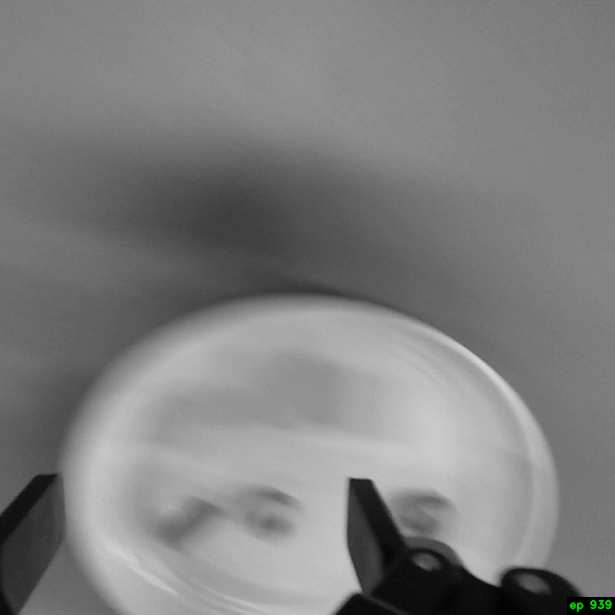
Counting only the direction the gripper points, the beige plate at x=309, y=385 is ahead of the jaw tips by five centimetres.
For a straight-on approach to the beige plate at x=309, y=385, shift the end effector four centimetres to the right and two centimetres up.
